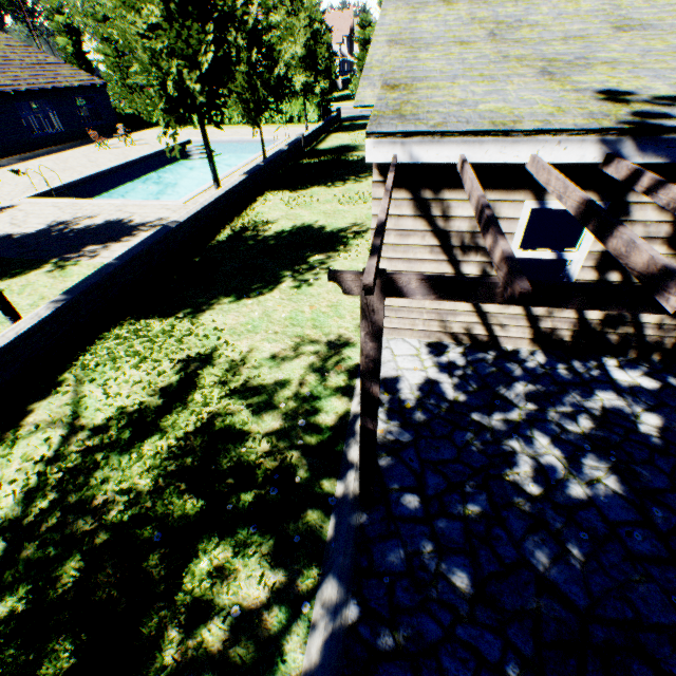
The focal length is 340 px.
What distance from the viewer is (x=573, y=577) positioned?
11.2 ft

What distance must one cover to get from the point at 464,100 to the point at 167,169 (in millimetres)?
24766

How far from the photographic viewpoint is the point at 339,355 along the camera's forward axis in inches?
242

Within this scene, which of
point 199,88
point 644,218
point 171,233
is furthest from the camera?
point 199,88

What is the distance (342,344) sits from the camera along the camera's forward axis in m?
6.37

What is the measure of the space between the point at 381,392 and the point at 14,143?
31841 millimetres

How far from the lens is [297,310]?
7.33 metres

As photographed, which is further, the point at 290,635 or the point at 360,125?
the point at 360,125

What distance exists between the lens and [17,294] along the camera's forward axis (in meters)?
8.34

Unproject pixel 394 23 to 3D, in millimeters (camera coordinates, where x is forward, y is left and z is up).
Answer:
(8570, -1433, 7968)

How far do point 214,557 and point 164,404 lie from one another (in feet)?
8.43

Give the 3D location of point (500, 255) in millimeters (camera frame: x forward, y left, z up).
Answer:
(2096, -1005, 514)

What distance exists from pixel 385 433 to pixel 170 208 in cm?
1259

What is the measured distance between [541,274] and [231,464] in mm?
7924

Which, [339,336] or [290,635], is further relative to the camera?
[339,336]

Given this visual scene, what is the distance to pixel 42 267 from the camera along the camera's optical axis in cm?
943

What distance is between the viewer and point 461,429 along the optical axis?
15.8 feet

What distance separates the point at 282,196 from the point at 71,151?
20649 mm

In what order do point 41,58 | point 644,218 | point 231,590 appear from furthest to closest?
point 41,58 > point 644,218 > point 231,590

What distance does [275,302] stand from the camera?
299 inches

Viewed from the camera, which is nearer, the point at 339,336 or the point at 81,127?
the point at 339,336

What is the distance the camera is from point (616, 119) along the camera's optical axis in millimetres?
3750

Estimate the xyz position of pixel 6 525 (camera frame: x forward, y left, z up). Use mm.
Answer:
(4027, 3946, -2234)
